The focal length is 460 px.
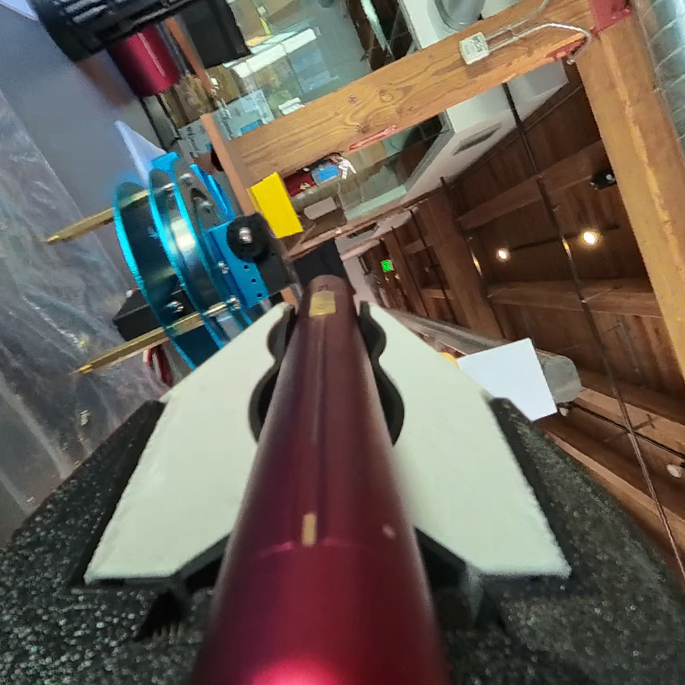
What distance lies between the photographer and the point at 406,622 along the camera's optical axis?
0.045 m

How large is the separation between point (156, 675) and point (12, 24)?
1.274ft

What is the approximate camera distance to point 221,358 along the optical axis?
0.348 feet

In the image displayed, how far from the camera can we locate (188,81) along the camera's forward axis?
4020mm

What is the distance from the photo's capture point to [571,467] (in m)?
0.079

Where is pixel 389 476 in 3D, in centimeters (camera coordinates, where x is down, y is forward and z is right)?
(2.0, 6.6, 0.7)

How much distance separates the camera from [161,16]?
388mm

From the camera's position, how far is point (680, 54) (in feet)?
7.339

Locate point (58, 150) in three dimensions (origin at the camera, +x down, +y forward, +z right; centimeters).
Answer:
(-11.4, 27.5, -17.1)

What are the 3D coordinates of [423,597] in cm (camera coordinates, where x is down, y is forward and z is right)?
(2.8, 5.0, 0.9)

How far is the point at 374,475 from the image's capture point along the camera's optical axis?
6.2 centimetres

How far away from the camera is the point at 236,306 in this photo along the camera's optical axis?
0.204 m

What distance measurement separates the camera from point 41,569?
0.062 metres
